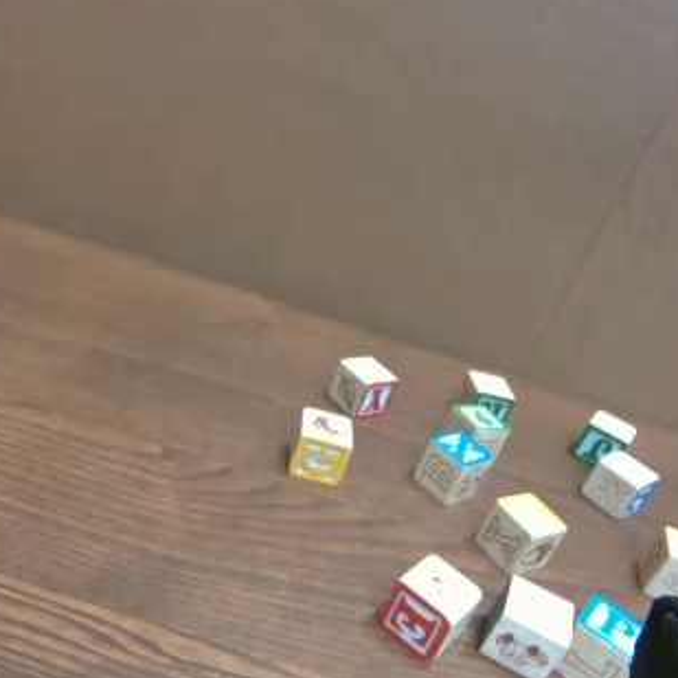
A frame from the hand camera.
The range from the camera to the butterfly cube at pixel (433, 602) is 30.8 cm.
The physical width of the butterfly cube at pixel (433, 602) comes out to 3.1 cm.
